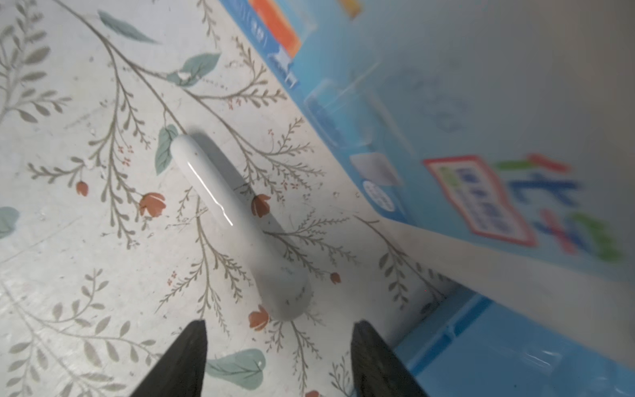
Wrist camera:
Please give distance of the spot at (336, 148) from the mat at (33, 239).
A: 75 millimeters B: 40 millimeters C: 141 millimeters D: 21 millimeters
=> C
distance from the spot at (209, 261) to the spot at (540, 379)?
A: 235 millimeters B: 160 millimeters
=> A
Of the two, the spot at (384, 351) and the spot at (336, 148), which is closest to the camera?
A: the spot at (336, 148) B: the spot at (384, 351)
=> B
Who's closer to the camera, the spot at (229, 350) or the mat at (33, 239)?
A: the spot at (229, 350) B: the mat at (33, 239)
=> B
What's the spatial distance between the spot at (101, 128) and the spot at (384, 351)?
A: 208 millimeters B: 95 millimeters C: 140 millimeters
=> C
